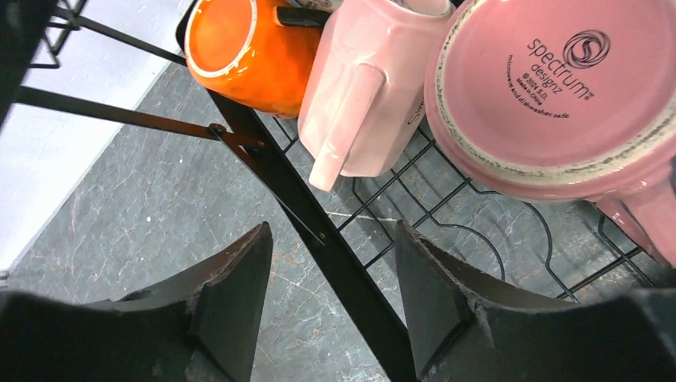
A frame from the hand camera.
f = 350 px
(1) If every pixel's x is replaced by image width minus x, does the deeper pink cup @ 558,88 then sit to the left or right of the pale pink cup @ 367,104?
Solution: Left.
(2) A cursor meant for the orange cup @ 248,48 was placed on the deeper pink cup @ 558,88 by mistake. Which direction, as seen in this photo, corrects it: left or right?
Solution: Left.
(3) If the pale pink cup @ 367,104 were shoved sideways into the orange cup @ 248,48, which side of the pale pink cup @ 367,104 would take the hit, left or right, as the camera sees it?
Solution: Left.
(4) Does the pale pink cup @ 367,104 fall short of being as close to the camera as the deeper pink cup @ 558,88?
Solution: Yes.
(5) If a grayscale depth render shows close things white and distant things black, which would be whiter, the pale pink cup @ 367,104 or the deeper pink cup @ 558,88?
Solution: The deeper pink cup.
